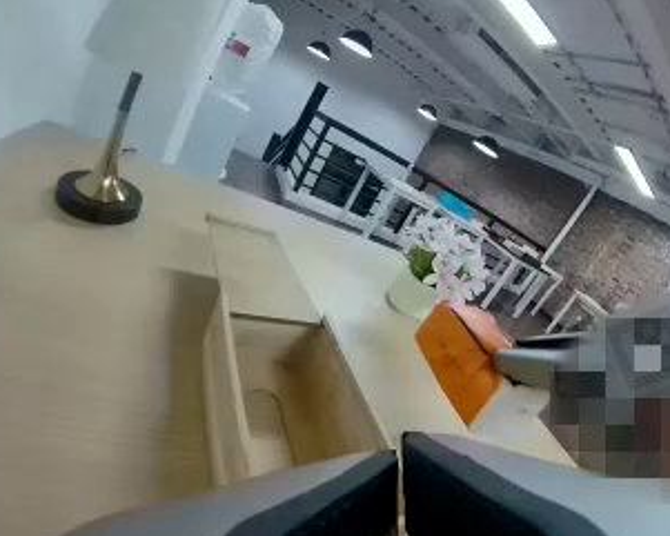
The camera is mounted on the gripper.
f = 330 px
Depth to the point at (252, 174), please. Report lengths in mm.
The point at (252, 174) sits about 3922 millimetres away.

In this picture, how far from the camera is the pack at (459, 359)? Report lengths in mm.
I'd estimate 324 millimetres.

Camera-to-point at (461, 294) range? Report lengths in mm.
Approximately 615 millimetres.

Need the closer of the point at (217, 265) and the point at (586, 232) to the camera.
The point at (217, 265) is closer to the camera.

